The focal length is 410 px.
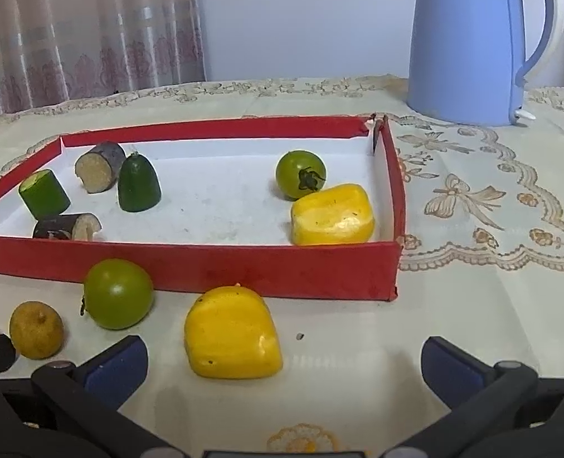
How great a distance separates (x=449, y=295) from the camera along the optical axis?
198mm

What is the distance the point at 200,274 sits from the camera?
0.200 meters

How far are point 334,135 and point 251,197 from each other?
98 mm

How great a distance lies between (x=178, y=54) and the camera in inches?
52.26

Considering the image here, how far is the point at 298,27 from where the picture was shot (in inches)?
45.83

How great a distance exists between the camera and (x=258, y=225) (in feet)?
0.875

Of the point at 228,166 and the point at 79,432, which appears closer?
the point at 79,432

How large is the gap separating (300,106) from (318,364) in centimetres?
39.3

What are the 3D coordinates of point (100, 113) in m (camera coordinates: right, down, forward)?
(-0.274, -0.175, 0.569)

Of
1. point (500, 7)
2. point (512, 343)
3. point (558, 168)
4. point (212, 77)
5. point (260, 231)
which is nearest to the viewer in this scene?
point (512, 343)

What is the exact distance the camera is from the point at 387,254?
7.15 inches

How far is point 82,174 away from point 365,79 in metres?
0.476

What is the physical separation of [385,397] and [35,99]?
1.192 meters

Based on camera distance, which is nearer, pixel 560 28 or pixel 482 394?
pixel 482 394

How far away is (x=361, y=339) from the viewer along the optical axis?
0.584 feet

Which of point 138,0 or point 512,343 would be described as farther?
point 138,0

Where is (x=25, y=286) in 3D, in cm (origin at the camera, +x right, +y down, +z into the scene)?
(-15.9, 3.5, 22.1)

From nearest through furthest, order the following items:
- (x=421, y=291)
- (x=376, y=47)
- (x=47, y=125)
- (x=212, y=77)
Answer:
1. (x=421, y=291)
2. (x=47, y=125)
3. (x=376, y=47)
4. (x=212, y=77)

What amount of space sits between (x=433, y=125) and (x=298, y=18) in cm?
89.8

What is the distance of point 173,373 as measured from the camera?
166mm

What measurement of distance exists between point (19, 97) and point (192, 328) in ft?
3.598

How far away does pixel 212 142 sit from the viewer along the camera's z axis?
0.360m

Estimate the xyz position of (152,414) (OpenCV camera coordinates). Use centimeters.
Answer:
(-5.1, 7.3, 14.7)
